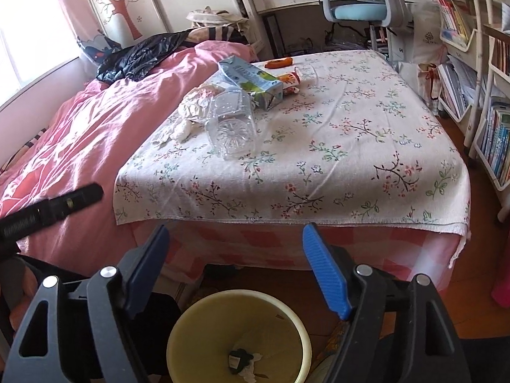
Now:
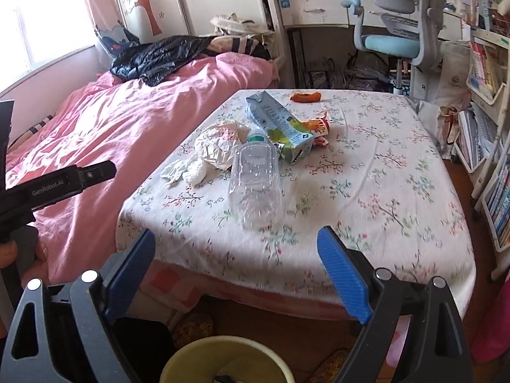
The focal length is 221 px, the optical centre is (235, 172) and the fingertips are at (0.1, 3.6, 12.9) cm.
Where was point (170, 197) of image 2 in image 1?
[160, 154]
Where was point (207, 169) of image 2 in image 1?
[192, 128]
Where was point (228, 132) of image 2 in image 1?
[206, 91]
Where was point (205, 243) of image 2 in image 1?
[191, 180]
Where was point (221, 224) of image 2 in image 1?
[204, 161]
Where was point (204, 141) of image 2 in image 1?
[186, 103]
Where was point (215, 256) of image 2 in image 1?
[202, 192]
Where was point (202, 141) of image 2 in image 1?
[184, 105]
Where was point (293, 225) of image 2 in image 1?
[270, 149]
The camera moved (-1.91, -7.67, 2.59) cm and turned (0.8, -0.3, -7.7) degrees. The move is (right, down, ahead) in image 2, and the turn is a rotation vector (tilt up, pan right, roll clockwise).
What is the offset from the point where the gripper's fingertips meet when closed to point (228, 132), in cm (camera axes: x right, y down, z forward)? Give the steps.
Same point in image 1: (206, 91)
Lens distortion: too large to triangulate
Depth: about 33.9 cm
Right of the camera = (x - centre x) * depth / focal length = (228 - 235) * 33.9 / 221 = -1.1 cm
Down from the camera = (y - centre y) * depth / focal length = (132 - 172) * 33.9 / 221 = -6.1 cm
From the fingertips = (right, down, depth) - fingertips = (-1.1, -6.1, 33.9) - (0.1, 3.6, 12.9) = (-1.2, -9.7, 21.0) cm
Between the fingers? no
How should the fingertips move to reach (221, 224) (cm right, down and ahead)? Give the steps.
Same point in image 1: (204, 161)
Lens distortion: small
Corrected for the turn = (204, 161) rotated by (-0.8, 0.3, 7.7) degrees = (207, 160)
Disparity in y = 160 - 224 = -64 px
Pixels from centre = 160 - 172 = -12 px
Depth = (focal length * move down - pixels from centre * move ahead) / disparity = (221 * (-7.67) - (-12) * 2.59) / (-64) = (-1695.07 - (-31.08)) / (-64) = -1663.99 / (-64) = 26.0 cm
Right of the camera: about -1.8 cm
Down from the camera: about 6.2 cm
From the fingertips = (right, down, depth) - fingertips = (-1.8, 6.2, 26.0) - (0.1, 3.6, 12.9) = (-1.9, 2.6, 13.1) cm
Between the fingers? no
